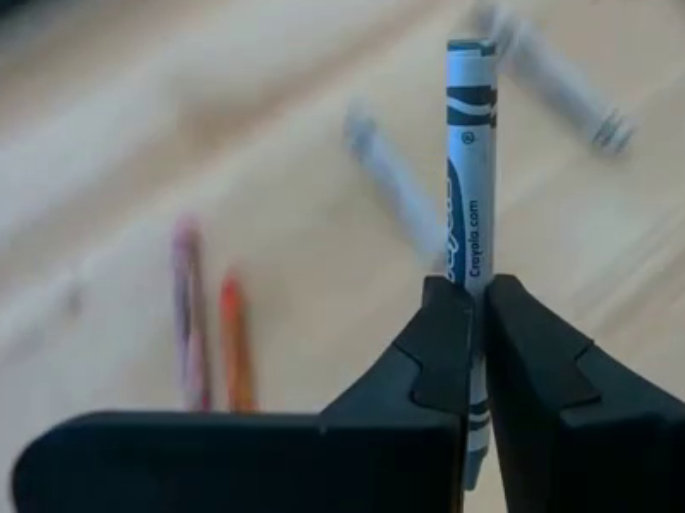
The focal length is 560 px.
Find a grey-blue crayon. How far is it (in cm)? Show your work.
Pixel: (531, 60)
Edge pixels: (476, 8), (623, 149)
Apparent size = sqrt((623 - 476)^2 + (149 - 8)^2) = 204 px
Real size: about 9.3 cm
Depth = focal length * real size / apparent size = 560 * 9.3 / 204 = 25.5 cm
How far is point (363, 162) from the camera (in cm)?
23.8
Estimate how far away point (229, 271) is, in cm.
22.6
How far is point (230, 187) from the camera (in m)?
0.231
